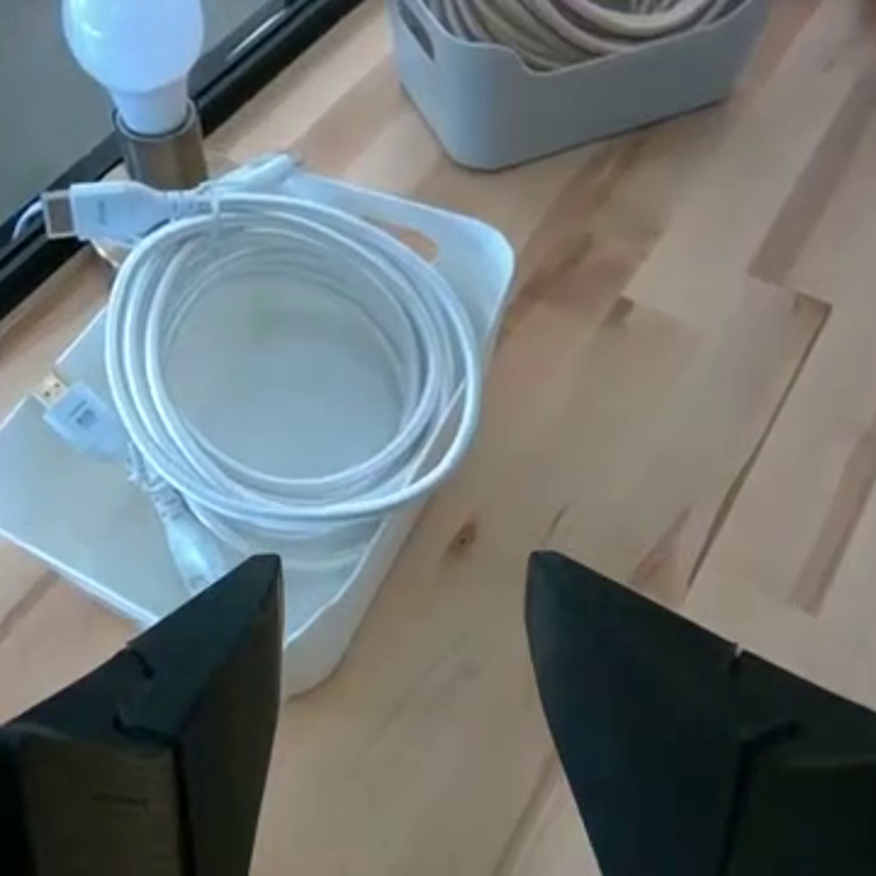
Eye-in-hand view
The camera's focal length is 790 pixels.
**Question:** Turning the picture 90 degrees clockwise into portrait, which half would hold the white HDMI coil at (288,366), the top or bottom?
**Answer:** top

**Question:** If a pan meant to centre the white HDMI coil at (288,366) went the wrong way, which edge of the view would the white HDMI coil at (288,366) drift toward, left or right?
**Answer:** left

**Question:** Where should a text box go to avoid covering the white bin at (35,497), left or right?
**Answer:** right

